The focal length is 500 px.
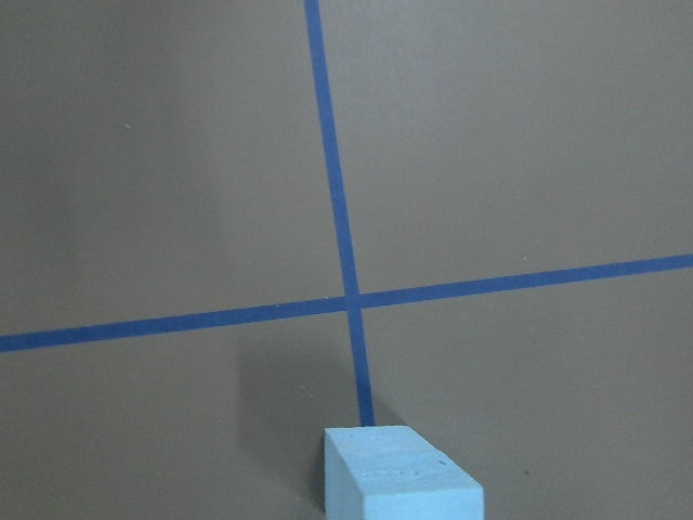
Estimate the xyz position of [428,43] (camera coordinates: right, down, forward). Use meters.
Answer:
(0.057, -0.153, 0.352)

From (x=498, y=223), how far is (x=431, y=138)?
0.252ft

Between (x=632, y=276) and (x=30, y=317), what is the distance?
40.9cm

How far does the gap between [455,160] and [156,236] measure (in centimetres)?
20.7

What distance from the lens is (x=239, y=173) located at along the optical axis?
0.329m

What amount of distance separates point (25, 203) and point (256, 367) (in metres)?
0.175

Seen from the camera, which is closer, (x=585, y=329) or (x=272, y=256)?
(x=272, y=256)

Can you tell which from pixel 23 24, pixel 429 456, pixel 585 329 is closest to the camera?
pixel 429 456

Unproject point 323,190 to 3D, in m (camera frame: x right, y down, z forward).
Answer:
(-0.016, -0.048, 0.337)

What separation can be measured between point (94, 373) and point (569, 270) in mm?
326

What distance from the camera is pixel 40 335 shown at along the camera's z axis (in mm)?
306

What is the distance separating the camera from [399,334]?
1.122 ft

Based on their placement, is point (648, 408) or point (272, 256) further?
point (648, 408)

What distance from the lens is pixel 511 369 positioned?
0.353 metres

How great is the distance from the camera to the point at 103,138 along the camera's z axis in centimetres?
31.6

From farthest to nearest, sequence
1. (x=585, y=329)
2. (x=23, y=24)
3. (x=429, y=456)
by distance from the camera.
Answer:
(x=585, y=329), (x=23, y=24), (x=429, y=456)

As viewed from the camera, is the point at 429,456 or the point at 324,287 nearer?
the point at 429,456

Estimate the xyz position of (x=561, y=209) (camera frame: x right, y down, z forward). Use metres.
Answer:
(0.155, -0.038, 0.364)

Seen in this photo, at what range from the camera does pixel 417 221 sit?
34.7 centimetres

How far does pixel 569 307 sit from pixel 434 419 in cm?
12.6

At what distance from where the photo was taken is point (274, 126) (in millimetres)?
333

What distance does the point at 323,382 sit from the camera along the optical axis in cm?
33.3

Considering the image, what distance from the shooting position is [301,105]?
33.6 centimetres
